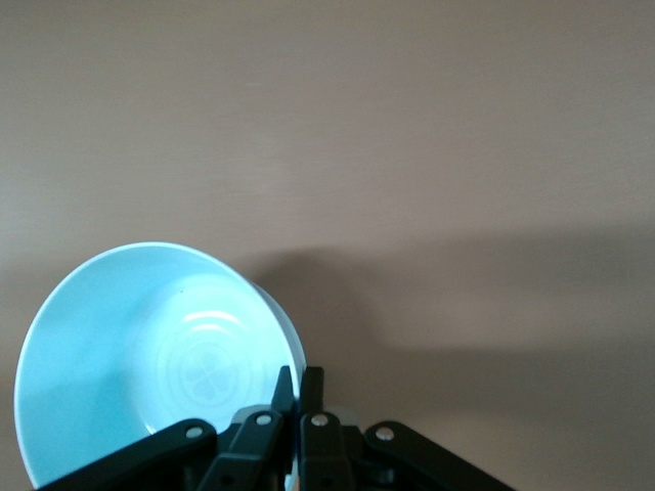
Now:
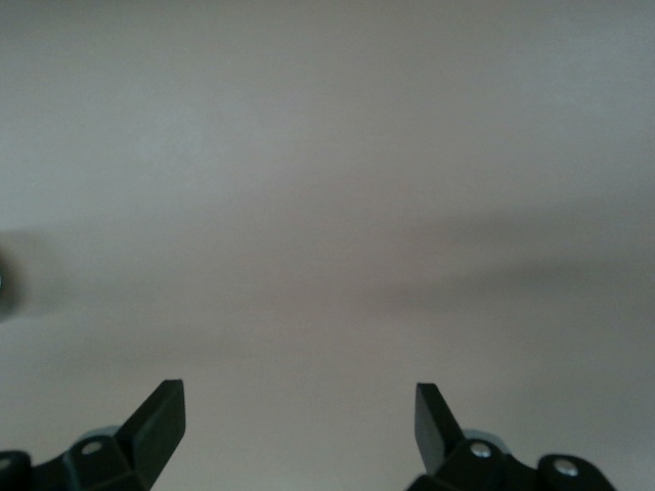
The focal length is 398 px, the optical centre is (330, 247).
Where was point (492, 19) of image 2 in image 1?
out of view
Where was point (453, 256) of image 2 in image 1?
out of view
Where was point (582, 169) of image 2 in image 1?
out of view
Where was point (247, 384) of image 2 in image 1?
out of view
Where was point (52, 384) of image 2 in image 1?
out of view
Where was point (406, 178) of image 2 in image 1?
[640, 373]
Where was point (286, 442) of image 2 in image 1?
out of view
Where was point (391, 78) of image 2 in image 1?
[626, 130]
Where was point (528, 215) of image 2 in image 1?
out of view
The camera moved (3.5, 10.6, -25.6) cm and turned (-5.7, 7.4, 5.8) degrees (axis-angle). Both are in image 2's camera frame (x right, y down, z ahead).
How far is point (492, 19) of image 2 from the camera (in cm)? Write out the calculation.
Same point in image 1: out of view, so can't triangulate
Estimated depth ≈ 42.5 cm
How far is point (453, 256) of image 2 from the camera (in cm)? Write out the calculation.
Same point in image 1: out of view, so can't triangulate
Estimated depth ≈ 47.6 cm
